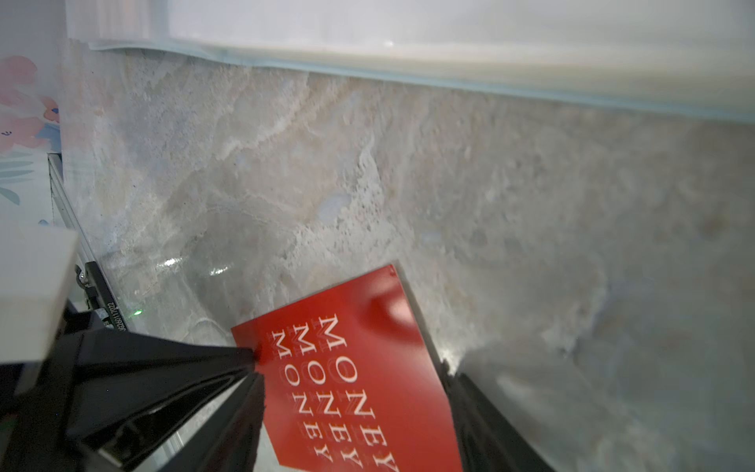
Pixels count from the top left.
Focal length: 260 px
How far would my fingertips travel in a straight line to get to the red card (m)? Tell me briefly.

Looks like 0.043 m.

